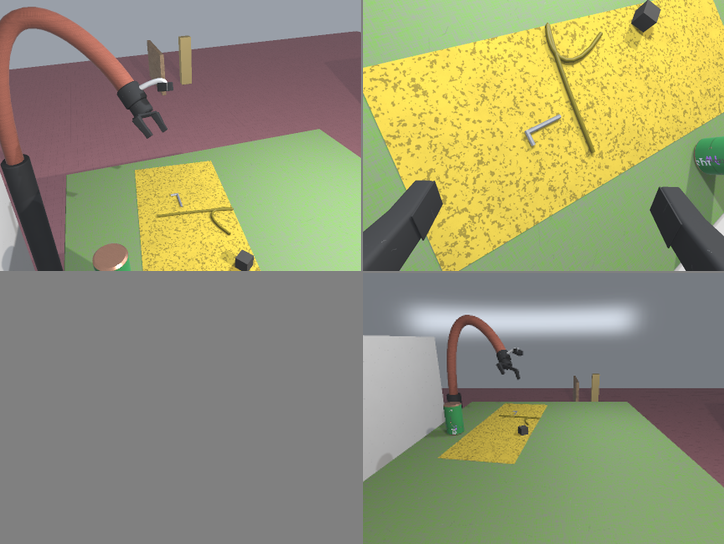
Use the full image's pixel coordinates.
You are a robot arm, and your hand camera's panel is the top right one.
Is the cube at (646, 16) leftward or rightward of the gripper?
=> right
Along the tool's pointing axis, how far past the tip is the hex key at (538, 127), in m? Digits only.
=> 0.177
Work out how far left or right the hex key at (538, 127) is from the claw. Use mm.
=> left 12
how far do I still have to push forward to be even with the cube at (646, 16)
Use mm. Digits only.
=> 333
